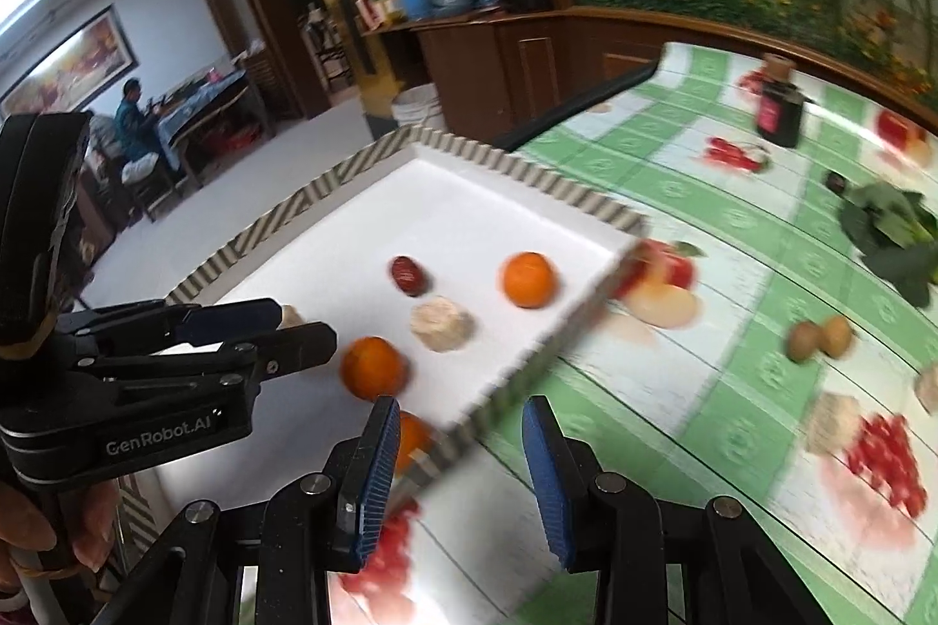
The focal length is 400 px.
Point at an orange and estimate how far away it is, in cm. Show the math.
Location: (528, 278)
Opposite edges: (501, 280), (557, 280)
Size in pixels = 557 - 501 = 56 px
True size ≈ 3.0 cm
Distance from the camera = focal length · true size / size in pixels = 400 · 3.0 / 56 = 21.4 cm
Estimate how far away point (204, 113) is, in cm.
266.7
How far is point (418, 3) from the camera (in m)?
1.212
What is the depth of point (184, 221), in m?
2.519
